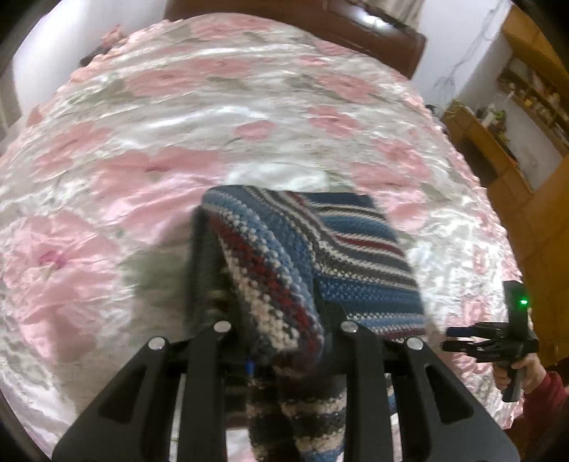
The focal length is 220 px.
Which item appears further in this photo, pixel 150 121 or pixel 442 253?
pixel 442 253

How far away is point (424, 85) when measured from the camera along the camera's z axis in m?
1.270

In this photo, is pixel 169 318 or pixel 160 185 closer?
pixel 169 318

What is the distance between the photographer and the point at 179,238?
0.233 meters

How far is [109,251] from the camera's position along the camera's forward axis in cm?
18.7

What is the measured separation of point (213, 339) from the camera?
68 mm

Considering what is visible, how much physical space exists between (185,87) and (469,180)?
3.479 feet

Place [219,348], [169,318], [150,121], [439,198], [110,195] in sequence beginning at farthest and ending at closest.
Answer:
1. [439,198]
2. [150,121]
3. [110,195]
4. [169,318]
5. [219,348]

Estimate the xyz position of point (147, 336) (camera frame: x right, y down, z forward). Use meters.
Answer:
(-0.134, 0.099, 0.164)

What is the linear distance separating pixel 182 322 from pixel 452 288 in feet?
1.557

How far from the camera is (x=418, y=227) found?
1.304 ft

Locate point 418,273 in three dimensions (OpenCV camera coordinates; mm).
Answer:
(243, 73, 343)

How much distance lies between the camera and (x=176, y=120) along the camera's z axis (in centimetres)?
32.2

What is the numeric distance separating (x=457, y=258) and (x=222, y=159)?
52.8 centimetres

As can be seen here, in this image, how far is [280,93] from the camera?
1.620ft

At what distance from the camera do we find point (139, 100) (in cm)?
32.1

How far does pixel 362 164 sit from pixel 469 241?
0.357 meters
